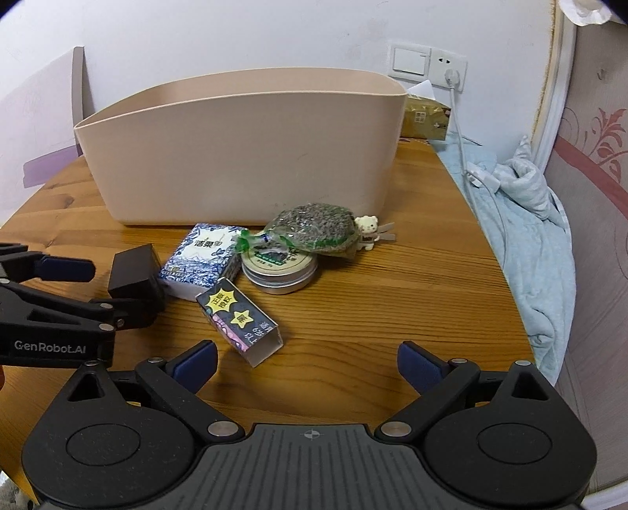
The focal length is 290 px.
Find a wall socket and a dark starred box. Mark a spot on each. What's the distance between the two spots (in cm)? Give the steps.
Wall socket: pixel (441, 61), depth ~ 44.7 cm
Dark starred box: pixel (245, 326), depth ~ 15.3 cm
Gap in the image plane ~ 57.2 cm
Depth gap = 44.7 - 15.3 = 29.4 cm
Total distance = sqrt(gap in the image plane**2 + depth gap**2) = sqrt(57.2**2 + 29.4**2) = 64.3 cm
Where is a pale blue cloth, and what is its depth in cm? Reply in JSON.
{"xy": [539, 270], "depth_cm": 34.1}
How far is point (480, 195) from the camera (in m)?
0.42
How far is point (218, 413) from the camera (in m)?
0.06
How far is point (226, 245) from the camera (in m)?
0.20
